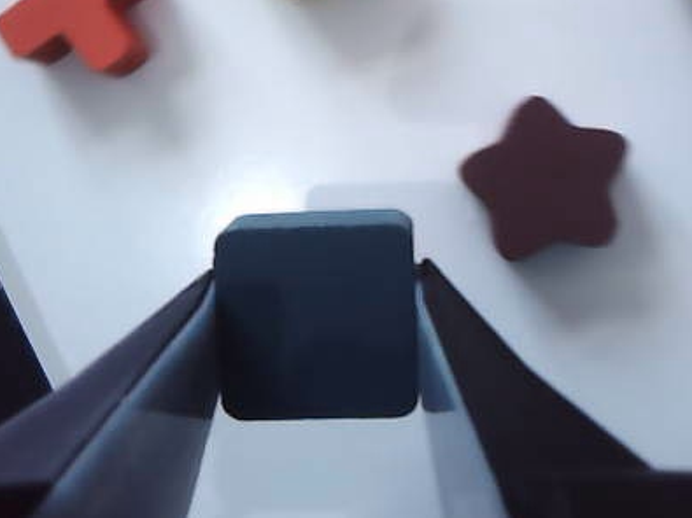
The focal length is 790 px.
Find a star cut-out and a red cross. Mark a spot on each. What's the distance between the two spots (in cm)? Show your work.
Star cut-out: pixel (540, 181), depth ~ 16.2 cm
Red cross: pixel (77, 0), depth ~ 16.9 cm
Gap across the image ~ 10.4 cm
Depth gap = 16.9 - 16.2 = 0.7 cm
Total distance = sqrt(gap across the image**2 + depth gap**2) = sqrt(10.4**2 + 0.7**2) = 10.4 cm
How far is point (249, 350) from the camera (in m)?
0.112
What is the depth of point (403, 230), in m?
0.109
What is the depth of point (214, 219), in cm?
18.0
